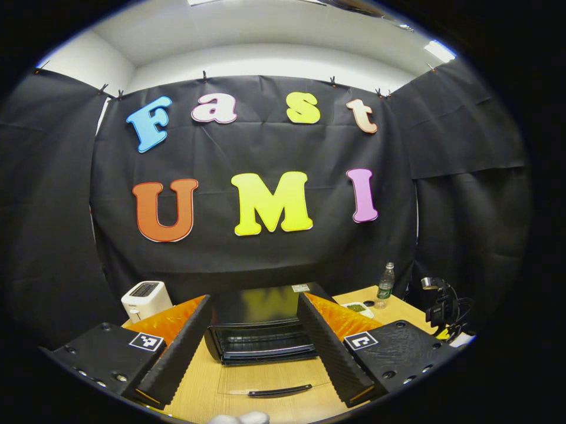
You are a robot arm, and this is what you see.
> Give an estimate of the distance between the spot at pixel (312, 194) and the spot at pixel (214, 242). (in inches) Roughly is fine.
19
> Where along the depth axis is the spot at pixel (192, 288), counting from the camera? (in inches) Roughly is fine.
27
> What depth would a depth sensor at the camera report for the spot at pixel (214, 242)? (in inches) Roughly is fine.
28
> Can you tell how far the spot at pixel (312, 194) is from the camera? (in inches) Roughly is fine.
33
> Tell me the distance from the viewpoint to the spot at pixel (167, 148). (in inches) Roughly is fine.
27
